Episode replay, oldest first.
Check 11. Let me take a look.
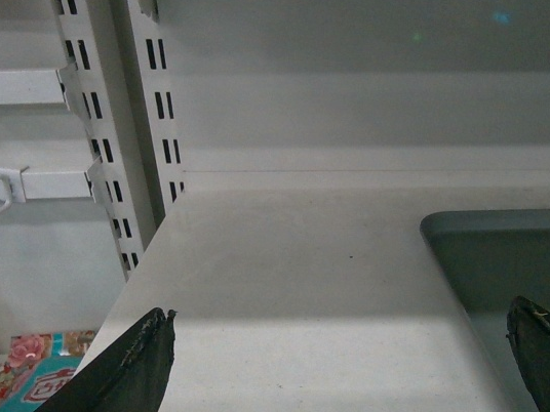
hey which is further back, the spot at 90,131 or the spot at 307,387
the spot at 90,131

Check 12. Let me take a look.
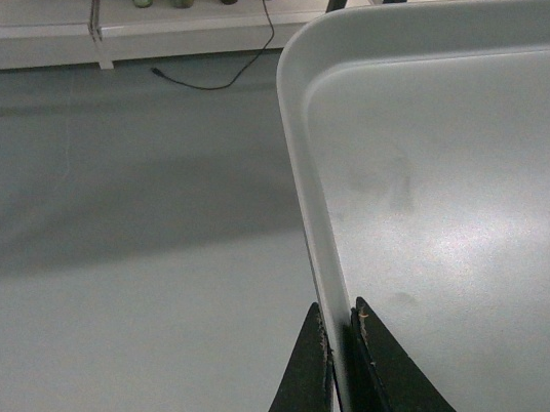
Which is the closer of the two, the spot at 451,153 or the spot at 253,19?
the spot at 451,153

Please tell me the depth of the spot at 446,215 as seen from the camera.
~11.4 cm

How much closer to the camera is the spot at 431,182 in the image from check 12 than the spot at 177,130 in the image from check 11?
32.1 cm

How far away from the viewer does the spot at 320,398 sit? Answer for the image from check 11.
~22.3 cm

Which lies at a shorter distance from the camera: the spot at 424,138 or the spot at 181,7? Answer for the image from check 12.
the spot at 424,138

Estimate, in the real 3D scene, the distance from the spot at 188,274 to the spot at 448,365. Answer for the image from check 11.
~20.2 cm

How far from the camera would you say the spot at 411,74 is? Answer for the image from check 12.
~14.3 cm

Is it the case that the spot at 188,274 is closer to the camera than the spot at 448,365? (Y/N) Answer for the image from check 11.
N

